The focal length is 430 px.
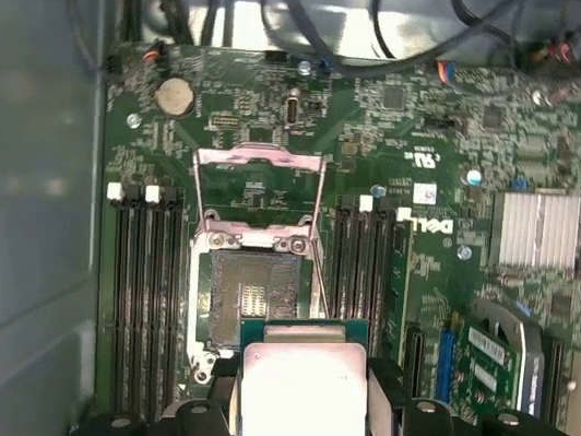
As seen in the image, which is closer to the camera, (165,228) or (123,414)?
(123,414)

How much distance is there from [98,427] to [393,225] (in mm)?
185

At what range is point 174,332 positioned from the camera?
253mm

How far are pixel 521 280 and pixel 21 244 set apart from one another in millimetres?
264

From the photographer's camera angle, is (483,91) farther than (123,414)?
Yes

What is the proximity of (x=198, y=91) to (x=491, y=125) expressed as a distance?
172 mm

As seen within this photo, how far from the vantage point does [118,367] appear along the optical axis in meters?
0.256

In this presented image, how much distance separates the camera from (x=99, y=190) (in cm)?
24.7

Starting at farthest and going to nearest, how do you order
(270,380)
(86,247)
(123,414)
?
(86,247) > (270,380) > (123,414)

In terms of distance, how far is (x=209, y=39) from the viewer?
256mm

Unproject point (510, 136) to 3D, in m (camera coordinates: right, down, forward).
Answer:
(0.129, -0.048, 0.254)

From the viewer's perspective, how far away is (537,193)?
0.814ft

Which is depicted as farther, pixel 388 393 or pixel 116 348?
pixel 116 348

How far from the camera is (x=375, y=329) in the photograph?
0.257 meters

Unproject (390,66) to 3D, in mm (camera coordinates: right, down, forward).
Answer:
(56, -84, 239)

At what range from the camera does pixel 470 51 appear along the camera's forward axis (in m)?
0.260

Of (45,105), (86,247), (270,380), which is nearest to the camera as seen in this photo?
(270,380)

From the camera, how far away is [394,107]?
0.250m

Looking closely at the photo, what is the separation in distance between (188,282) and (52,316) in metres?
0.073

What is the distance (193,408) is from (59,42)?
17.5 centimetres

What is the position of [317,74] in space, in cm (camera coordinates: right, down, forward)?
(1.5, -8.2, 24.7)

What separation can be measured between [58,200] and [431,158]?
0.663ft

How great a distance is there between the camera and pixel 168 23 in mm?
252
